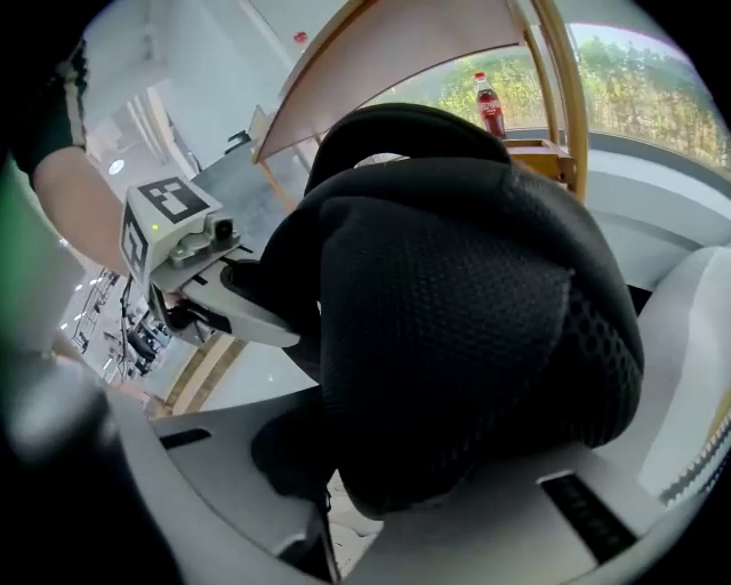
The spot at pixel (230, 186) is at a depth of 1.47 meters.
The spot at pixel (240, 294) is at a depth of 0.11 meters.
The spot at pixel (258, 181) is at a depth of 1.20 meters.
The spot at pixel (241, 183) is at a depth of 1.32 meters.
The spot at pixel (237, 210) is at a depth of 1.76 meters.
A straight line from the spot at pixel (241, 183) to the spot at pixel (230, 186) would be 0.36 meters long.
